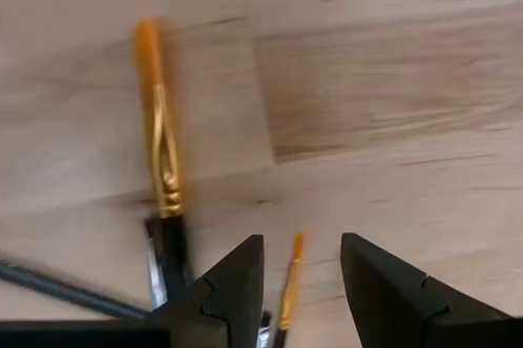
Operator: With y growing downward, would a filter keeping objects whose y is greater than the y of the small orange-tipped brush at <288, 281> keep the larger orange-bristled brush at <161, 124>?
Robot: No
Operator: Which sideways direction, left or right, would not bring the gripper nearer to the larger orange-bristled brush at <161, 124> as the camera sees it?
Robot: Right
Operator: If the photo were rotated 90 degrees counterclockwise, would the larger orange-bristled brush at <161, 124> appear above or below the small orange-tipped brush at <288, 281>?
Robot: Below
